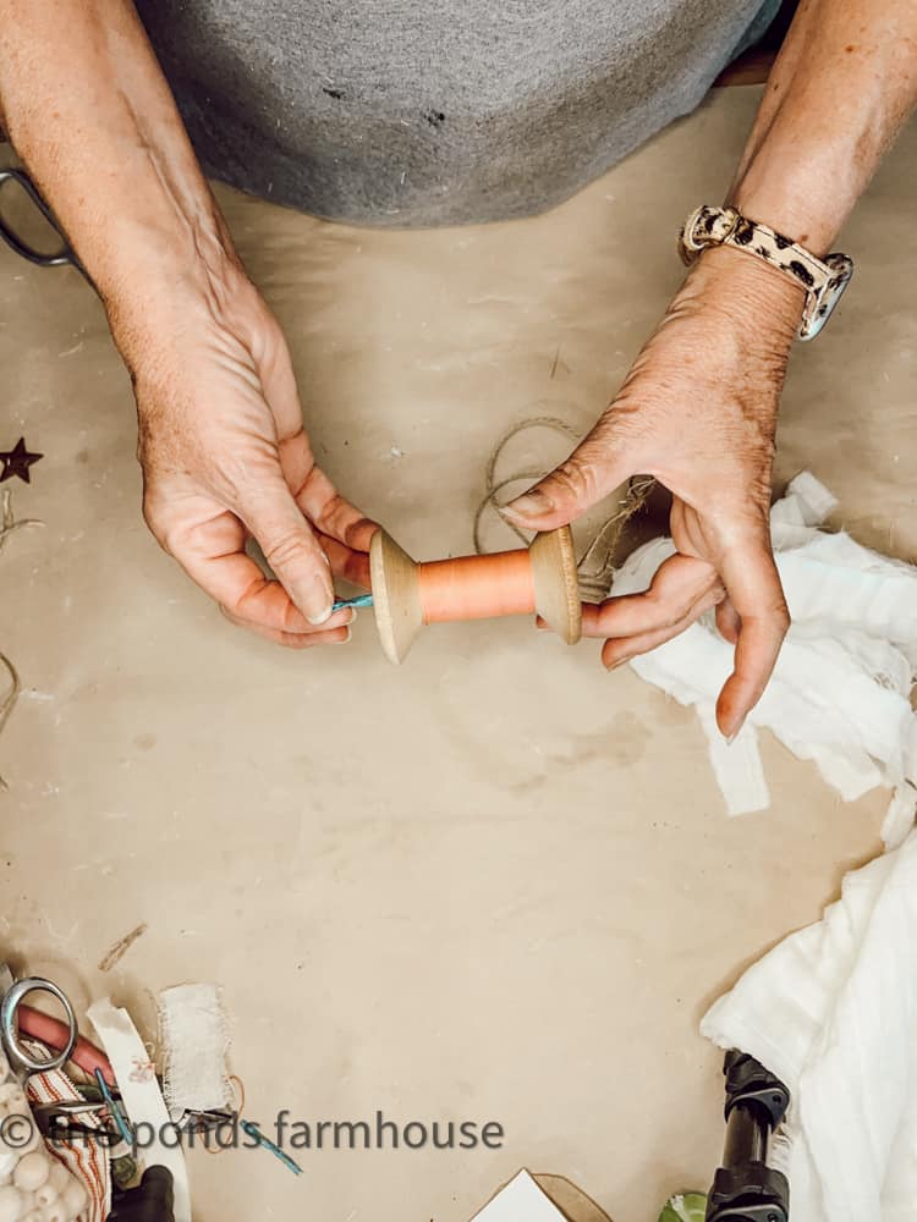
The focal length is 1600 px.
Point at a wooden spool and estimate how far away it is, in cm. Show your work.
Location: (472, 588)
Edges: (374, 598), (577, 581)
Size in pixels = √((577 − 374)² + (598 − 581)²) = 204 px
Real size ≈ 7.1 cm
Depth = focal length × real size / size in pixels = 1600 × 7.1 / 204 = 55.7 cm
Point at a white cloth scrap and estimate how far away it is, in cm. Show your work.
Location: (195, 1049)
Edges: (190, 985), (198, 1111)
Size in pixels = √((198 − 190)² + (1111 − 985)²) = 126 px
Real size ≈ 4.9 cm
Depth = focal length × real size / size in pixels = 1600 × 4.9 / 126 = 62.2 cm
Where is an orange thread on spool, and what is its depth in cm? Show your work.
Location: (477, 587)
Edges: (419, 594), (533, 579)
Size in pixels = √((533 − 419)² + (594 − 579)²) = 115 px
Real size ≈ 4.0 cm
Depth = focal length × real size / size in pixels = 1600 × 4.0 / 115 = 55.7 cm
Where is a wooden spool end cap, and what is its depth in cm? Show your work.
Location: (394, 596)
Edges: (384, 530), (400, 664)
Size in pixels = √((400 − 384)² + (664 − 530)²) = 135 px
Real size ≈ 4.5 cm
Depth = focal length × real size / size in pixels = 1600 × 4.5 / 135 = 53.3 cm
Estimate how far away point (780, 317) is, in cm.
55.4
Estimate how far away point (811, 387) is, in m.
0.695
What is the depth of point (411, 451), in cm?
69.7
